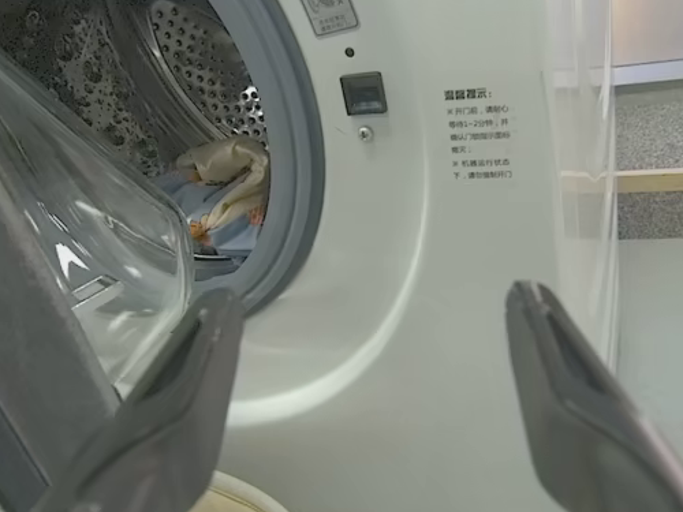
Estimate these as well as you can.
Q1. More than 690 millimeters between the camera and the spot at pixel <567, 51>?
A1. no

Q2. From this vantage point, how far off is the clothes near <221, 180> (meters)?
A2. ~0.566 meters

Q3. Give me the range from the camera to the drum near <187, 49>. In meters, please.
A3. ~0.820 meters

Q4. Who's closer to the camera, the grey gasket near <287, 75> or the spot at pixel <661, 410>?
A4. the grey gasket near <287, 75>

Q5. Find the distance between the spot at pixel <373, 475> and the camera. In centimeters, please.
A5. ~49.4 centimeters

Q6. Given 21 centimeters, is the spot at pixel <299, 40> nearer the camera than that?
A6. no

